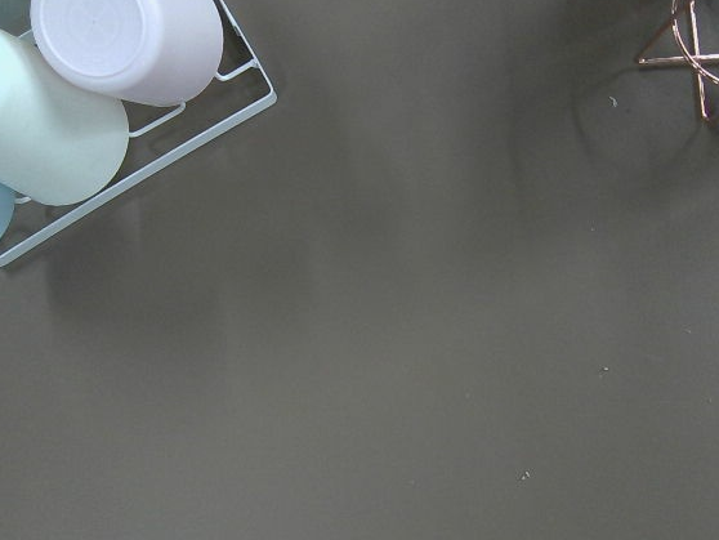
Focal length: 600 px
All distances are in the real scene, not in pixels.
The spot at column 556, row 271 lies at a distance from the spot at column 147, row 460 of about 29.7cm.
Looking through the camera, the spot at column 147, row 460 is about 39.5cm away.
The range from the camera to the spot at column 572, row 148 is 40.2cm.
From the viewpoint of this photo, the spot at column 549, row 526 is 37.9cm away.
